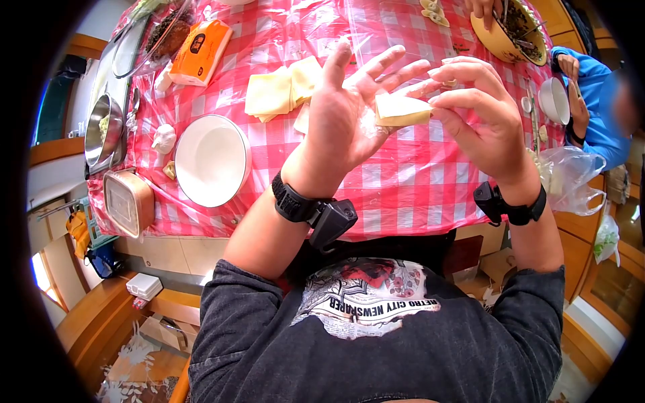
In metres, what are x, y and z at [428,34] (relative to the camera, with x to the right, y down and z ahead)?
(0.159, -0.309, 0.267)

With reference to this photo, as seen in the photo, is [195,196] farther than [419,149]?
No

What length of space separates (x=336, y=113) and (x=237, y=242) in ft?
0.714

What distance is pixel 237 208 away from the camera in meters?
0.318

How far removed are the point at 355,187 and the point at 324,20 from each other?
298 mm

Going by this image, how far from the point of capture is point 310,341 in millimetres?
190

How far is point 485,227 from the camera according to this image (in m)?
1.168

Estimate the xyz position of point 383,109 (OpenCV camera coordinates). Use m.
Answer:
(0.041, -0.094, 0.195)

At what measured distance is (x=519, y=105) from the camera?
307 mm

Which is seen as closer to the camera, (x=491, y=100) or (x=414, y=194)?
(x=491, y=100)

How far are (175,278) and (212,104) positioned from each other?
1607mm

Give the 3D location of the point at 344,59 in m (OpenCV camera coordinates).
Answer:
(0.001, -0.126, 0.153)

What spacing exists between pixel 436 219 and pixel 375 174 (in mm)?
146

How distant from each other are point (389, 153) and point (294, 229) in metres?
0.185

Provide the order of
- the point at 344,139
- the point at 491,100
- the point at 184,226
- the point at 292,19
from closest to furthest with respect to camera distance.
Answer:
the point at 491,100 → the point at 344,139 → the point at 292,19 → the point at 184,226

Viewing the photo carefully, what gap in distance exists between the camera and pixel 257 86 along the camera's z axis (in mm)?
257

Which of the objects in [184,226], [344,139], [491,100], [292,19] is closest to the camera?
[491,100]

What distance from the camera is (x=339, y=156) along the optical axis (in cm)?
20.6

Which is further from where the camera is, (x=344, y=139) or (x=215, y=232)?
(x=215, y=232)

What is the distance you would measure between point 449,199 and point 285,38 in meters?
0.405

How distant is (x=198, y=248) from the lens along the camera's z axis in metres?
1.067

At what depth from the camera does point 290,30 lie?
245 mm

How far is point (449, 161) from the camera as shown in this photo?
0.325 meters
